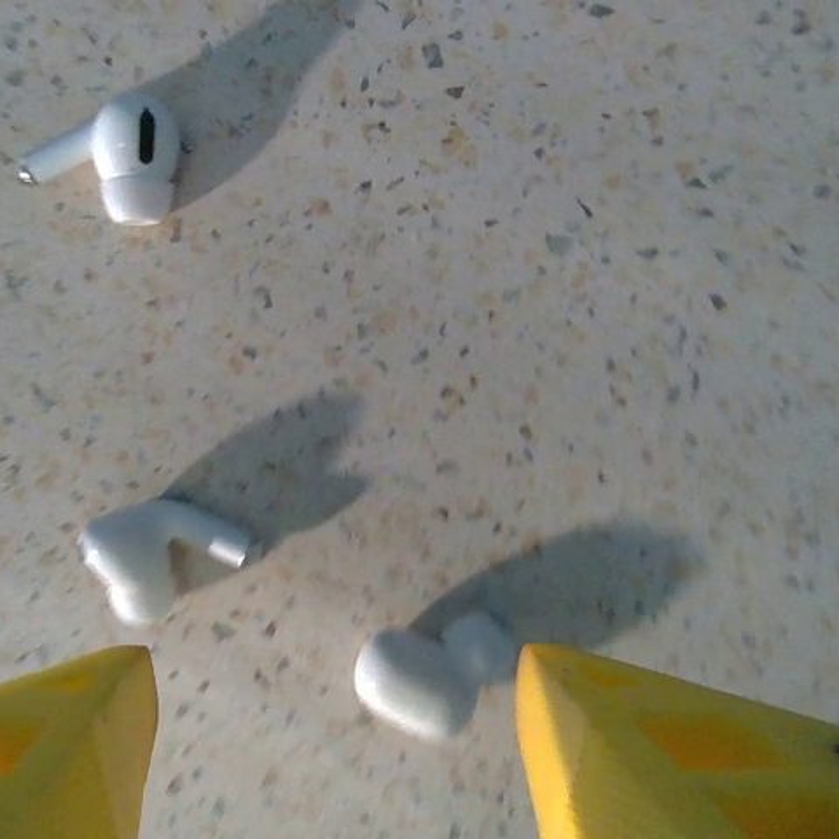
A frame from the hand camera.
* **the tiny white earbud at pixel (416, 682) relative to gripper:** right by 0.6 inches / down by 0.7 inches / forward by 0.7 inches
